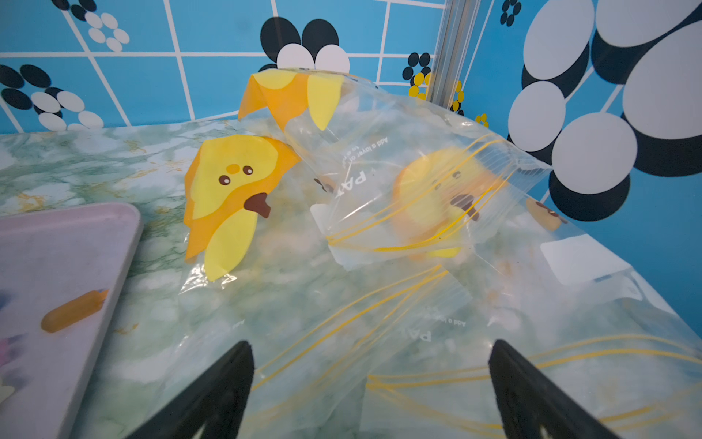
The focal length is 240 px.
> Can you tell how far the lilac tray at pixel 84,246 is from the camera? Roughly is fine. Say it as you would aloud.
nineteen centimetres
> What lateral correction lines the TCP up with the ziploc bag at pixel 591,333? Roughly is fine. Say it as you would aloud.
seventeen centimetres to the right
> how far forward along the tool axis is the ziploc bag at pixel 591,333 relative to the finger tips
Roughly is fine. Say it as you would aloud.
seven centimetres
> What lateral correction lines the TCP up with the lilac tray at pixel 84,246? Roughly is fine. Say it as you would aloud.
twenty-two centimetres to the left
